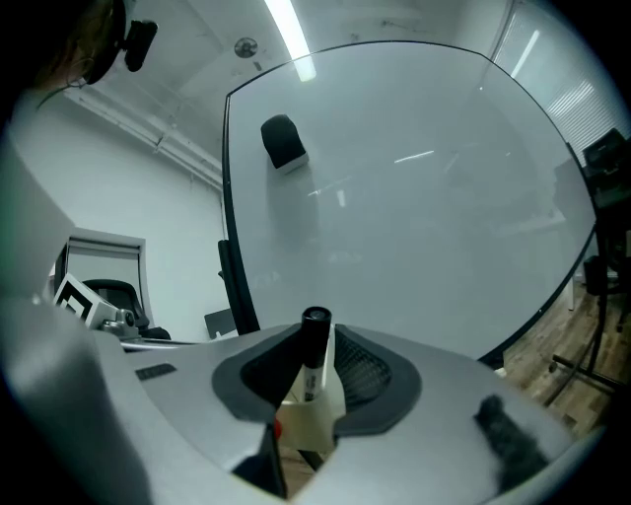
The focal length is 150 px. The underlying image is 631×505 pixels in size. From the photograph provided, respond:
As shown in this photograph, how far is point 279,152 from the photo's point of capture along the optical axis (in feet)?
0.642

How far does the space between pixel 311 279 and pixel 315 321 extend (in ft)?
0.338

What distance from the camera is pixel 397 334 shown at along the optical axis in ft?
0.532

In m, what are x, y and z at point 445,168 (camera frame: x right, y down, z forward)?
(0.189, -0.125, 0.165)

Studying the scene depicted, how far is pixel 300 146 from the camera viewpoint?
0.622 feet

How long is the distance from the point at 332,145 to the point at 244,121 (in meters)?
0.259

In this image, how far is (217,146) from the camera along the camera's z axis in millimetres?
1985

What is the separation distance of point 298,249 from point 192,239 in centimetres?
196.6

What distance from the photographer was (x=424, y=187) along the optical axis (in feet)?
0.562

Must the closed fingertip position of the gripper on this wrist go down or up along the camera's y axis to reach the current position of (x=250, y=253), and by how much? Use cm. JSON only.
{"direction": "up", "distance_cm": 4.9}

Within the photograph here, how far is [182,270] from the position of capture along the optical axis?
49.11 inches

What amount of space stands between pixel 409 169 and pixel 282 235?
209mm

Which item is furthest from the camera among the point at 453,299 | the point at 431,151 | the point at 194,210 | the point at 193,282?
the point at 194,210

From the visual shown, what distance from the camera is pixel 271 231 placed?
0.218 meters

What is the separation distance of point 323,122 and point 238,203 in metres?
0.212

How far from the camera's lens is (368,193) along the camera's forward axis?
0.622 ft

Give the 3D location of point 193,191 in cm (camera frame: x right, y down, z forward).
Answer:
(-171.7, -82.7, 162.6)

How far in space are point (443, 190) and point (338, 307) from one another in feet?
0.713

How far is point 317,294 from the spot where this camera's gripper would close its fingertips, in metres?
0.086

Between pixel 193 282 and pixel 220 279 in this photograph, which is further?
pixel 220 279

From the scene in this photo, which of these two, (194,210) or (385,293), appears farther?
(194,210)

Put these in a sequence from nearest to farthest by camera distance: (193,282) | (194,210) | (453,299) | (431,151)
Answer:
(453,299), (431,151), (193,282), (194,210)

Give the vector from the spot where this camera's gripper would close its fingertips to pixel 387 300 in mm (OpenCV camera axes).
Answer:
(94, 8, 64)

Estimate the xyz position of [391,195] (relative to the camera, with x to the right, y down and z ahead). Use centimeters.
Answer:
(9.9, -7.5, 18.2)

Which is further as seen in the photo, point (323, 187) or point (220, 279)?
point (220, 279)

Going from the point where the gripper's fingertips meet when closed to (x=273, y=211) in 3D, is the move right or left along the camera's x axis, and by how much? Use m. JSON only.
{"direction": "left", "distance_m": 0.062}

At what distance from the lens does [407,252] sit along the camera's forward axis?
0.561 feet
